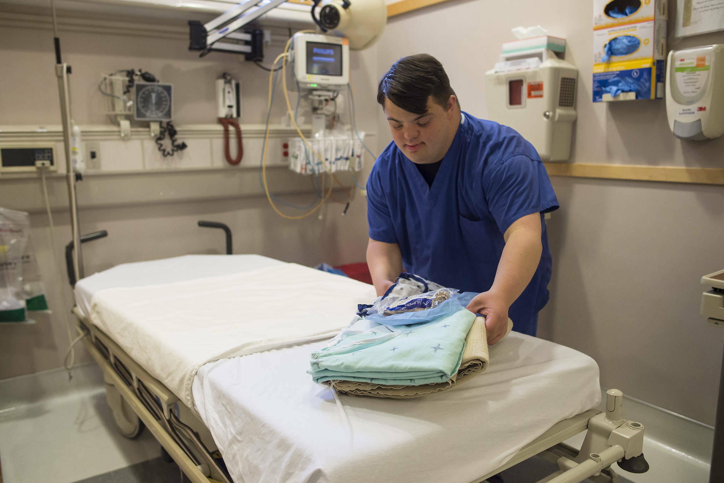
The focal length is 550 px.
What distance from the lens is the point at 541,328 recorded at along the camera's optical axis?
8.87 feet

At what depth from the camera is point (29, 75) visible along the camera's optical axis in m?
2.50

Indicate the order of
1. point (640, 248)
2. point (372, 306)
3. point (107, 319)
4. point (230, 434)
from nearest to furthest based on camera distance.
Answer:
point (230, 434) → point (372, 306) → point (107, 319) → point (640, 248)

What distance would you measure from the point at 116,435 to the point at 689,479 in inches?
91.8

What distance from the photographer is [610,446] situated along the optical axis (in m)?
1.23

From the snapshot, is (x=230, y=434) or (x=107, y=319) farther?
(x=107, y=319)

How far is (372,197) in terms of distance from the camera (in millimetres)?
1859

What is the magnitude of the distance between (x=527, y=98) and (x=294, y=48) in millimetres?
1196

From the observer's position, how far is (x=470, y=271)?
1811 mm

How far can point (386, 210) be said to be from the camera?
185cm

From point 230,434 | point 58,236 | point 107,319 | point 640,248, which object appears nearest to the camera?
point 230,434

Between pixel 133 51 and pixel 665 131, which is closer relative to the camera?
pixel 665 131

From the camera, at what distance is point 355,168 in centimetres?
323

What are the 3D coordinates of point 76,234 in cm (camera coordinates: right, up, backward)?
(-120, 3, -229)

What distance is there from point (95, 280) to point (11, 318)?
1.64 feet

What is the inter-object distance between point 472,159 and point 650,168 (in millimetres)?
980

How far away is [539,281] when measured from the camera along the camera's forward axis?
5.96ft

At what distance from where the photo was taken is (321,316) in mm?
1761

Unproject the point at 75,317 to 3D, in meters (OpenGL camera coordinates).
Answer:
(-1.44, -0.39, -2.76)

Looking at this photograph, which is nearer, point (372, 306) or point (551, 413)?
point (551, 413)

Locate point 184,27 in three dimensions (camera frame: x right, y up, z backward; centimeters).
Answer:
(-92, 111, -284)

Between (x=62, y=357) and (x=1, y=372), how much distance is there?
26cm

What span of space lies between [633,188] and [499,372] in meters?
1.37
